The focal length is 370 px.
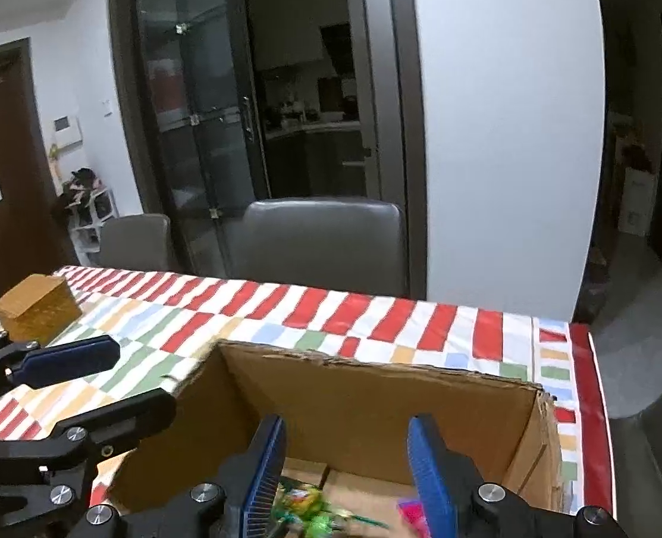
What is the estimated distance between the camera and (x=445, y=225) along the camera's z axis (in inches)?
49.34

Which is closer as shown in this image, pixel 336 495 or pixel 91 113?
pixel 336 495

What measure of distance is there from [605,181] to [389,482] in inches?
140.04

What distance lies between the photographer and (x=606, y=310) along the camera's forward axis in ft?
5.188

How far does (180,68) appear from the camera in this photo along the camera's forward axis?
1513 millimetres

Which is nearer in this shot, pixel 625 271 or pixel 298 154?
pixel 625 271

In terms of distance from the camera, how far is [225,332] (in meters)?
0.538

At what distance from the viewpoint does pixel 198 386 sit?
9.32 inches

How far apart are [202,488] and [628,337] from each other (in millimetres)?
2013

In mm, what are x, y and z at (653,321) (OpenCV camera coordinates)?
(1790, 208, 1437)

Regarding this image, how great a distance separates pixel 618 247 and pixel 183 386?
3114 mm

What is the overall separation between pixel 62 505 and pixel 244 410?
0.234 meters

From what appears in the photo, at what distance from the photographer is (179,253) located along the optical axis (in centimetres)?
200.8

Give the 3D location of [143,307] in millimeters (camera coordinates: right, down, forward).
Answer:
(-366, 65, 649)

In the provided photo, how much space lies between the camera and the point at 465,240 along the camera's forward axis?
124.4 centimetres

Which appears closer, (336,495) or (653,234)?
(336,495)

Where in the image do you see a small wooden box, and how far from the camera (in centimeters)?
(35,302), 56.4 centimeters

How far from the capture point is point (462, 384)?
0.199 meters
